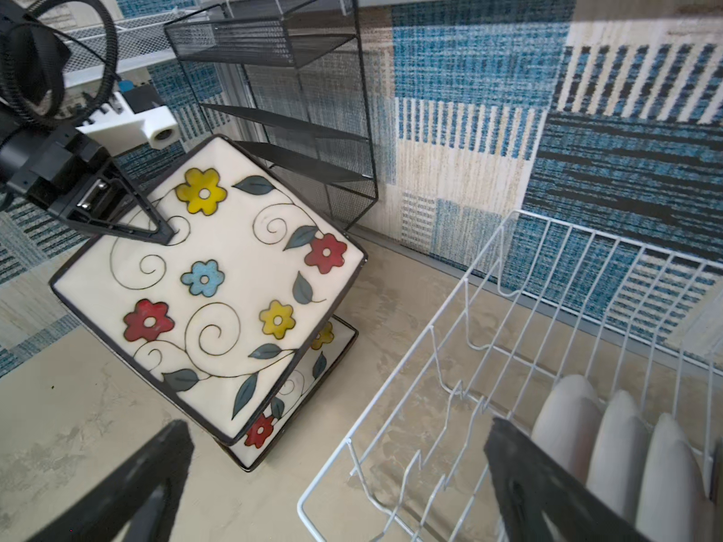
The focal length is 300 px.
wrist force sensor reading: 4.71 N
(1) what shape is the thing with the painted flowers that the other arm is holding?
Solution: it's square with slightly rounded corners.
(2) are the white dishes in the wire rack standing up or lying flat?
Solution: standing up
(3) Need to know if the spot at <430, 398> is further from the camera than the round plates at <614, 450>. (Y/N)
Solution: Y
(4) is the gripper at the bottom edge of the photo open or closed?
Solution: it's open
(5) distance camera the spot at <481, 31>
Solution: 374 millimeters
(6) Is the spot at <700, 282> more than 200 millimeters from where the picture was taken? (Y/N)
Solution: Y
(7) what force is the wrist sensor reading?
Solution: the wrist force sensor reads 4.71 N.
